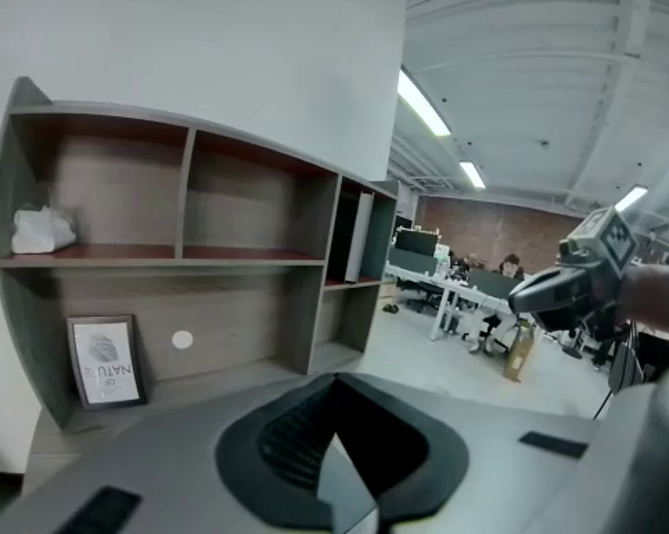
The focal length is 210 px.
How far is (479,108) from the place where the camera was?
1.80 meters

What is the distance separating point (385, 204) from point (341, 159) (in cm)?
19.7

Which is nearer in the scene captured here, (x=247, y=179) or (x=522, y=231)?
(x=247, y=179)

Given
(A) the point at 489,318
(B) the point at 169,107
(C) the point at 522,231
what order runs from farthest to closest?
(C) the point at 522,231
(A) the point at 489,318
(B) the point at 169,107

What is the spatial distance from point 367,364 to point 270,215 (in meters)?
0.56

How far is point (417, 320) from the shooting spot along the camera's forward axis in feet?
10.01

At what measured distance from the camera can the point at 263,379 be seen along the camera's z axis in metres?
0.50

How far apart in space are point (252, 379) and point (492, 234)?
19.213ft

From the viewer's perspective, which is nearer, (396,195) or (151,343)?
(151,343)

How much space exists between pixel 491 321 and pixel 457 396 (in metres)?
1.48

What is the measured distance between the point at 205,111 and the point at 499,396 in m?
2.56

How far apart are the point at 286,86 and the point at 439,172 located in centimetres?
473.7

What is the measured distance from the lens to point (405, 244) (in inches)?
110.77

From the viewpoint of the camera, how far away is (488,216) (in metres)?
4.50

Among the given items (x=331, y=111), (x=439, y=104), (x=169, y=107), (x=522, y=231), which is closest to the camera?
(x=169, y=107)

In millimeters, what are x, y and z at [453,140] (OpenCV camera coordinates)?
(1890, -2028, 2791)

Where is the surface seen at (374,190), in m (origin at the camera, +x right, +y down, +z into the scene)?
(0.110, -0.210, 0.548)

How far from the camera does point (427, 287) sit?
341.6 cm

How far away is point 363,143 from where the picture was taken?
0.64m

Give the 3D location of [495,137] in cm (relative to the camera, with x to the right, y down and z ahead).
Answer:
(226.1, -184.5, 226.4)

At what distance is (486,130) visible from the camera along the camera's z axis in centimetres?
218.1

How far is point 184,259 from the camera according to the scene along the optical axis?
0.29 m
